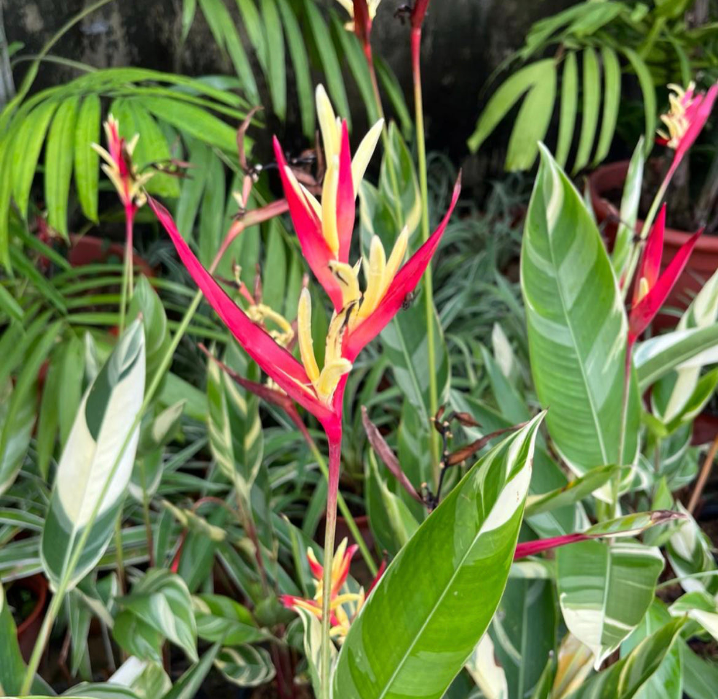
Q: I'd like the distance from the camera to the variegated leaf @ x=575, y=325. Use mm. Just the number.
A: 612
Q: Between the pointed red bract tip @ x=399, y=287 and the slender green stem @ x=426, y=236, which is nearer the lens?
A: pointed red bract tip
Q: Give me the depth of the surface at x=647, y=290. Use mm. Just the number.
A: 554
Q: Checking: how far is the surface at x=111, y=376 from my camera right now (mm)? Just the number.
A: 608
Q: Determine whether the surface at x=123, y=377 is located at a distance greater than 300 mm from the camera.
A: Yes.
